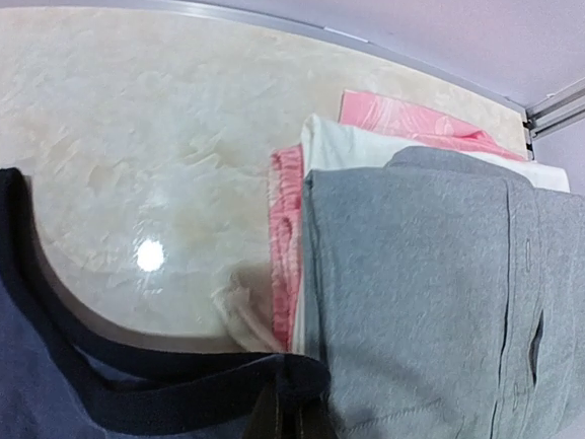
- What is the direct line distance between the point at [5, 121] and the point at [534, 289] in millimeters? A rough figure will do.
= 371
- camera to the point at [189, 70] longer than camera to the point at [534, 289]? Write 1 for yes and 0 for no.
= 1
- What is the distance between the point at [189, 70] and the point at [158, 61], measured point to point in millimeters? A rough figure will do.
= 25
